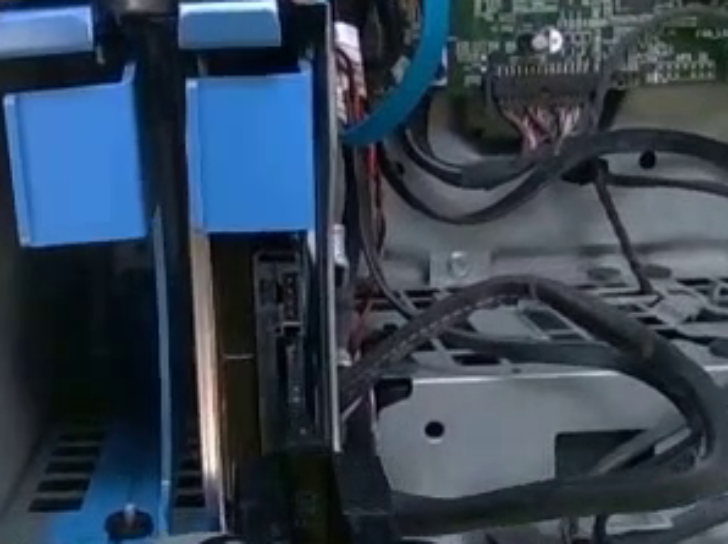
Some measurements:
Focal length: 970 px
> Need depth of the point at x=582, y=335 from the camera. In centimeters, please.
25.4cm
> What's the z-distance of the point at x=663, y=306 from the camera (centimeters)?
29.2cm
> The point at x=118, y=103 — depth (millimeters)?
154mm
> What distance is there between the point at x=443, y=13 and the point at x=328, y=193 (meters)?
0.052m
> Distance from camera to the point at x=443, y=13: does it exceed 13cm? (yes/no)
yes
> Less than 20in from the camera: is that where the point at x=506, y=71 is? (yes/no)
yes
